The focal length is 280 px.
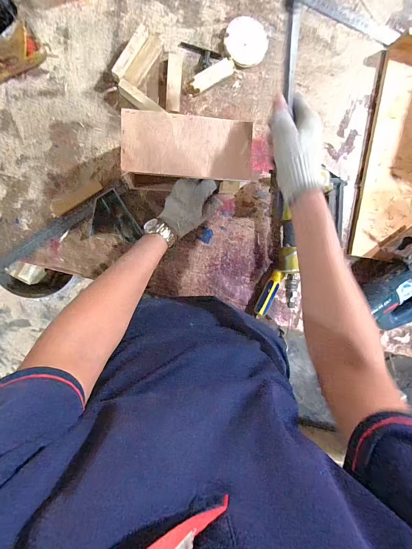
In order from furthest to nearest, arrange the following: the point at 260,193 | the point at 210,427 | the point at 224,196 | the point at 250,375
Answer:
1. the point at 260,193
2. the point at 224,196
3. the point at 250,375
4. the point at 210,427

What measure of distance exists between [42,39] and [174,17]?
0.747 ft

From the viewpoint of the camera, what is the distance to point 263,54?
521 millimetres

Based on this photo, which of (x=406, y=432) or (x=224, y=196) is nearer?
(x=406, y=432)

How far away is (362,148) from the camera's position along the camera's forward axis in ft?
1.860

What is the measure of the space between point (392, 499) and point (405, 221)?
1.714 feet

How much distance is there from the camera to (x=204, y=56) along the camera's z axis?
50.5 centimetres

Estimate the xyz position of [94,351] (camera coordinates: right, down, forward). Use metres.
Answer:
(-0.138, 0.094, 0.344)

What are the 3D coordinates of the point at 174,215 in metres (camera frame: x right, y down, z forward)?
(-0.054, -0.100, 0.477)

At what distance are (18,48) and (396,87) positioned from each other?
66.4 centimetres

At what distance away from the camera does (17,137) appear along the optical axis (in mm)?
480

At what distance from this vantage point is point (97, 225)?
0.510 m

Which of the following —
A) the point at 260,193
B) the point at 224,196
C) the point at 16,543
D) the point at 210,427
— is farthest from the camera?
the point at 260,193

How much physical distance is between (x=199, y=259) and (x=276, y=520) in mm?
412

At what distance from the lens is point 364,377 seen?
329mm

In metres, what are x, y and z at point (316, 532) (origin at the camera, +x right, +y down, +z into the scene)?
(0.071, 0.167, 0.181)

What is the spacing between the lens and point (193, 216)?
481 millimetres

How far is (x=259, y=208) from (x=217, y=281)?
0.544ft

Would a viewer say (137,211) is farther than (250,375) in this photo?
Yes

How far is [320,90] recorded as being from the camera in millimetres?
546

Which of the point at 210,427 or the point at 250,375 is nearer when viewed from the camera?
the point at 210,427

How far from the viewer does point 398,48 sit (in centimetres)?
53.0

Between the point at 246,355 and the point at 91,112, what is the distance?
0.487 metres
